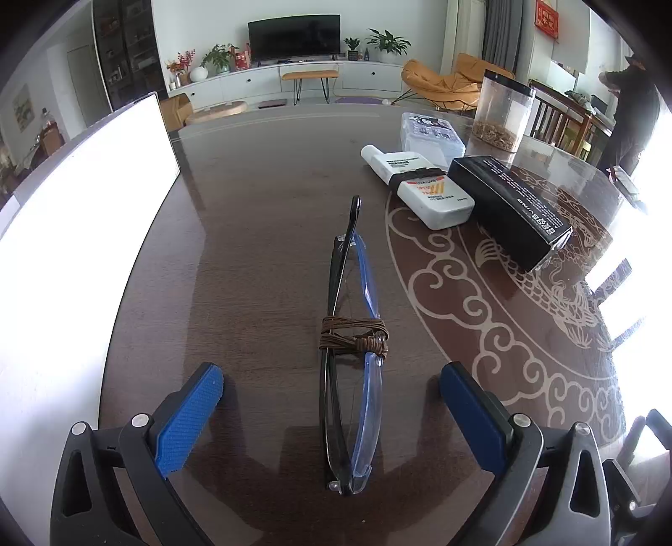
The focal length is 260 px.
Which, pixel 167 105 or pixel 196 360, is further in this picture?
pixel 167 105

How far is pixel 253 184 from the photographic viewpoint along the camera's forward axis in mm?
202

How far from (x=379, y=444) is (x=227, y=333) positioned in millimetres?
91

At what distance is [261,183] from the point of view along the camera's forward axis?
0.20 meters

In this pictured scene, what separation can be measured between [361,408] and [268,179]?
0.626ft

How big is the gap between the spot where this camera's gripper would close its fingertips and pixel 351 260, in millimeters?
58

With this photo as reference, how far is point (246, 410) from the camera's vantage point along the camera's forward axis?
103mm

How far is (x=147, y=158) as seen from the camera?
0.16 meters

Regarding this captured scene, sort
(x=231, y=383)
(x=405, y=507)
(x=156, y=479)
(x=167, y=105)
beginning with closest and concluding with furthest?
(x=156, y=479)
(x=405, y=507)
(x=231, y=383)
(x=167, y=105)

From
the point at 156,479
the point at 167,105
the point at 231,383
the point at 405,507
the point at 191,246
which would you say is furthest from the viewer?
the point at 167,105

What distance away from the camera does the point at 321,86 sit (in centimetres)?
188.2

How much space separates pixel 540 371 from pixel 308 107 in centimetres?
44.7

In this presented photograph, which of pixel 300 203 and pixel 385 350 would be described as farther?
pixel 300 203

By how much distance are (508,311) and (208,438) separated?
0.17 metres

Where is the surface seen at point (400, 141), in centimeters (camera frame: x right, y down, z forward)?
(8.3, -17.2, 25.4)

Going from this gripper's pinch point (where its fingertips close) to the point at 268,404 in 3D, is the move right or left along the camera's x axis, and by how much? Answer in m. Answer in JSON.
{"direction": "left", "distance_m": 0.027}

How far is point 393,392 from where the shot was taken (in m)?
0.11

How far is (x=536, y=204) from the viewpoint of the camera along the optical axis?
0.14 meters

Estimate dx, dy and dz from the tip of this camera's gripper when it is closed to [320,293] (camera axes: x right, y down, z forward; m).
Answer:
(-0.004, -0.033, 0.007)

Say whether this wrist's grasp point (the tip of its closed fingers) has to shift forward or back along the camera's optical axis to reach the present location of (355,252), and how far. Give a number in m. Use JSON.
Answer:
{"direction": "forward", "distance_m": 0.023}

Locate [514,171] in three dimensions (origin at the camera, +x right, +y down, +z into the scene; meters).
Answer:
(0.231, -0.149, 0.236)

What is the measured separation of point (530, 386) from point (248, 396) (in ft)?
0.48

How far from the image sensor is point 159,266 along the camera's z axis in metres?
0.15

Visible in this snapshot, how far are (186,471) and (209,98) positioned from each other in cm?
296.8

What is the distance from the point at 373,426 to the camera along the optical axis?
9.9 cm

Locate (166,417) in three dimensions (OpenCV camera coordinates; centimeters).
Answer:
(-5.1, 4.0, 6.2)

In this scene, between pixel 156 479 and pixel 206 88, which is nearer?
pixel 156 479
